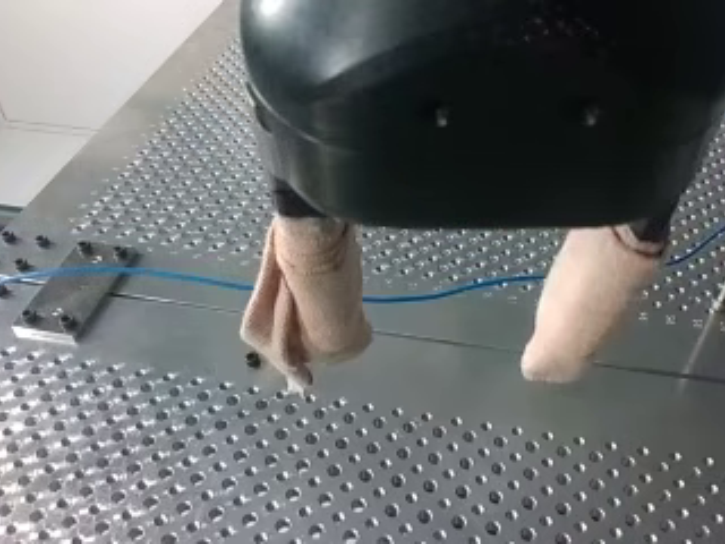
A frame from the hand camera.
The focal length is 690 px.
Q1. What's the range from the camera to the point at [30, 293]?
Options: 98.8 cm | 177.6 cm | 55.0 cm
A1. 55.0 cm

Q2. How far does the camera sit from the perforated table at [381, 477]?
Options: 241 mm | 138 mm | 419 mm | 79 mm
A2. 419 mm

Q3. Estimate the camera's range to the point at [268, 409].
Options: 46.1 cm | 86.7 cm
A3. 46.1 cm

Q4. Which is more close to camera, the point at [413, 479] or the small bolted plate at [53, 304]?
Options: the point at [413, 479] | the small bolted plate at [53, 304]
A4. the point at [413, 479]

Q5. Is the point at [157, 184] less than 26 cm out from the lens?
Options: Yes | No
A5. No

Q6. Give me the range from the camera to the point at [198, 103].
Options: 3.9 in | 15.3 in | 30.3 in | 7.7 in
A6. 30.3 in

